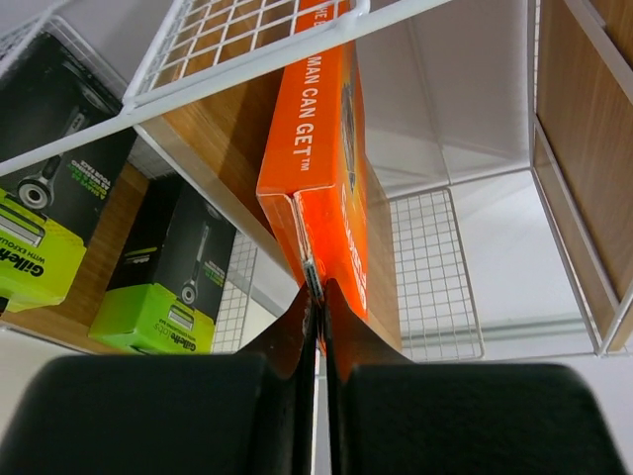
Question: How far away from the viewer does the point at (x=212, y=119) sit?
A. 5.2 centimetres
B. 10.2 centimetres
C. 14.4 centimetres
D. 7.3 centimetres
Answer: C

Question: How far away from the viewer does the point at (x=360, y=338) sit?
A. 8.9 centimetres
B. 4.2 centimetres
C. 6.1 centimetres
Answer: A

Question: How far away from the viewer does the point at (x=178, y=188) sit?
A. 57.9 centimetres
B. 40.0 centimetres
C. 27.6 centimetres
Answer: B

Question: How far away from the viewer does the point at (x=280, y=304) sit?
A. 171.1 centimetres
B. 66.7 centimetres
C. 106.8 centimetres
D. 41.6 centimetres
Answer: B

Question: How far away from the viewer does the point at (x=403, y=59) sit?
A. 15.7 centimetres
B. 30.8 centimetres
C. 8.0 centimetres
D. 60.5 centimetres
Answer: B

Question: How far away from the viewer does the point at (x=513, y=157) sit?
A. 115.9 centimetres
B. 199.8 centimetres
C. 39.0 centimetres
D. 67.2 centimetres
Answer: C

